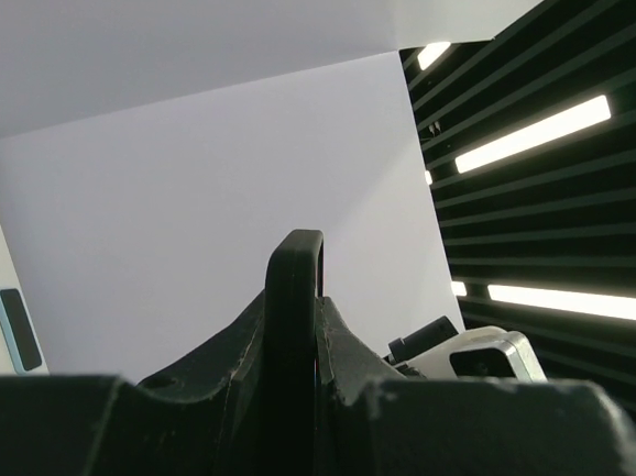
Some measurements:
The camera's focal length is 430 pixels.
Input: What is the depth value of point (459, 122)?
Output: Maybe 279.7 cm.
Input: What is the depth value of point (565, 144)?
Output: Maybe 206.9 cm.
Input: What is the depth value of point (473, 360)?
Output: Maybe 24.6 cm.
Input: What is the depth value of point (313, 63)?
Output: Maybe 98.1 cm.
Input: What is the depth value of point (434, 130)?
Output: Maybe 310.6 cm.
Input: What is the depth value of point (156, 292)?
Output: Maybe 90.5 cm.
